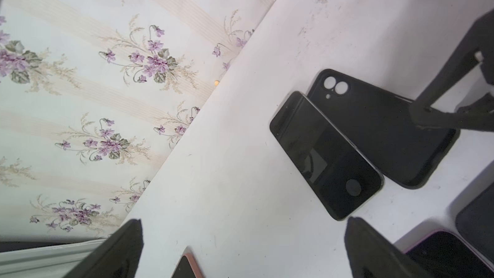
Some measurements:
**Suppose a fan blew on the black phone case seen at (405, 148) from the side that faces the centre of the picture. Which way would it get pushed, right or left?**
right

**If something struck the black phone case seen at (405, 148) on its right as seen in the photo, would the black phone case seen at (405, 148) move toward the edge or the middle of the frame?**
the middle

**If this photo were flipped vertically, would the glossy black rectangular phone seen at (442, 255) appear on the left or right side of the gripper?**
right

